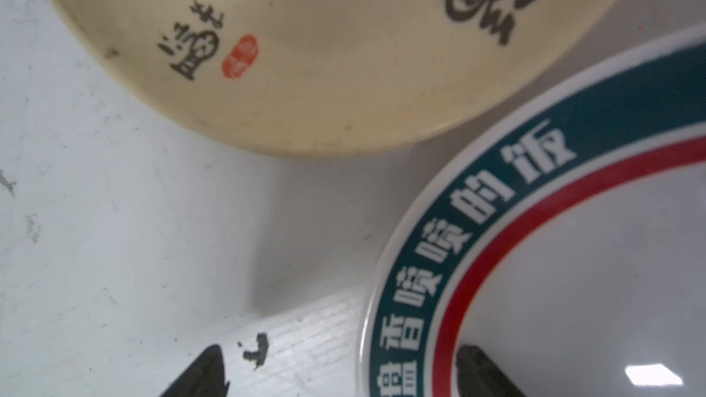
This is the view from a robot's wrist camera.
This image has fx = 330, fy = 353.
**If you counted objects on each side of the photo's vertical midline, which side's count, left or right, would leave out the teal-and-red ringed plate seen at (x=624, y=291)?**
Left.

**If you cut the photo in half but wanted to keep the part of the teal-and-red ringed plate seen at (x=624, y=291), which half would you throw away, left or right?**
Left.

